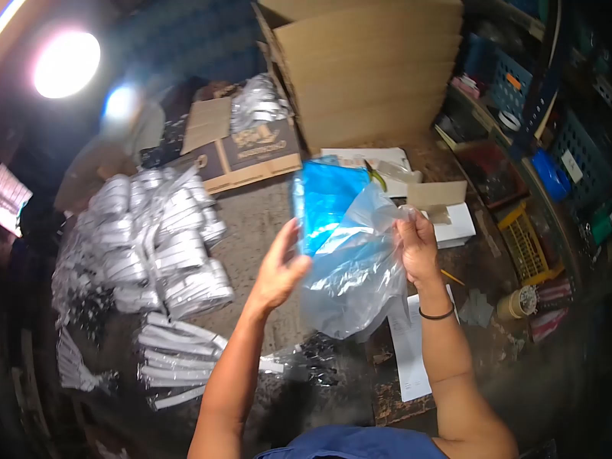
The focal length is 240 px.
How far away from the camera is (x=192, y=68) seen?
1.160m

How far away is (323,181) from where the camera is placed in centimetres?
75.0

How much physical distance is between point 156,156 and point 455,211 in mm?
1323

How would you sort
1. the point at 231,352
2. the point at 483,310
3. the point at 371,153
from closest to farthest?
the point at 231,352 → the point at 483,310 → the point at 371,153

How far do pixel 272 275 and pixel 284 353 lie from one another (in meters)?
0.359

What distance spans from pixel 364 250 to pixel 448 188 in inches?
18.18

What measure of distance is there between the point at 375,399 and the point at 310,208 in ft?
1.941

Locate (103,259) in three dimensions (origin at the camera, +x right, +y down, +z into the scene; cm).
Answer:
(-75.6, 11.1, 63.0)

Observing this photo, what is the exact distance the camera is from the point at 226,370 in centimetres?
30.1

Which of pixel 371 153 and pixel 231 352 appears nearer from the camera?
pixel 231 352

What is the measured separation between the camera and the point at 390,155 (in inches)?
32.66

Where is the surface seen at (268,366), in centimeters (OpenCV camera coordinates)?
(-10.1, 38.1, 56.8)

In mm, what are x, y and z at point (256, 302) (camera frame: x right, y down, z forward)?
(-73, 109, 333)

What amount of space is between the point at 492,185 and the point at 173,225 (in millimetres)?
1330

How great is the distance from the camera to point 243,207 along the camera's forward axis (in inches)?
32.36

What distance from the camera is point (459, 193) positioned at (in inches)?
23.75

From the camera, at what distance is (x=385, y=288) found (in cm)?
33.0

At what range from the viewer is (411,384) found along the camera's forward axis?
486 millimetres

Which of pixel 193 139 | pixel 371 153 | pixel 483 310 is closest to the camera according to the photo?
pixel 483 310

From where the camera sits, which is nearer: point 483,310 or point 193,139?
point 483,310

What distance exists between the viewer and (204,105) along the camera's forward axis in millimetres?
781

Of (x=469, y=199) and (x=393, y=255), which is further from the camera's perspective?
(x=469, y=199)

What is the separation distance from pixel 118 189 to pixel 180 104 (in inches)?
27.02
